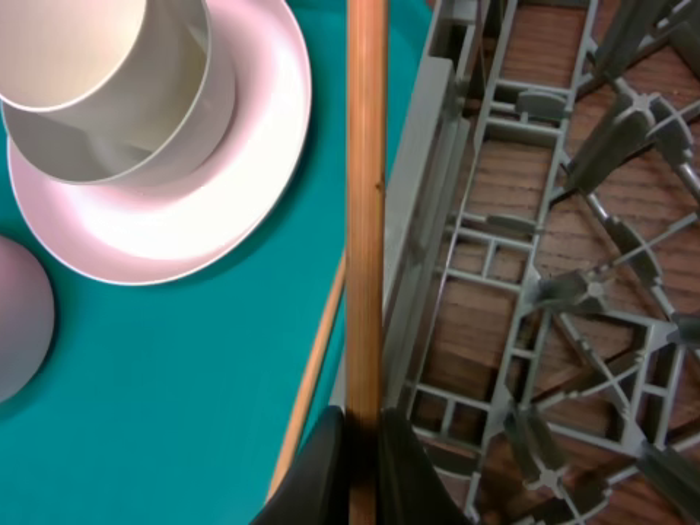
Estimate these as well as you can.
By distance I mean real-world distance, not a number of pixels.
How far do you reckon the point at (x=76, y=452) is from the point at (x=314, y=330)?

Somewhere around 6.2 in.

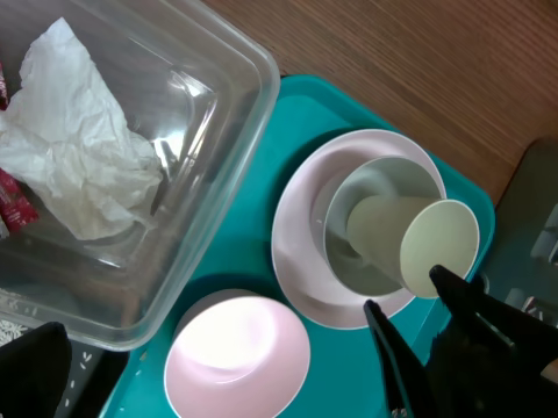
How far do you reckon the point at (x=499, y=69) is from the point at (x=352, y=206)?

Somewhere around 8.9 in.

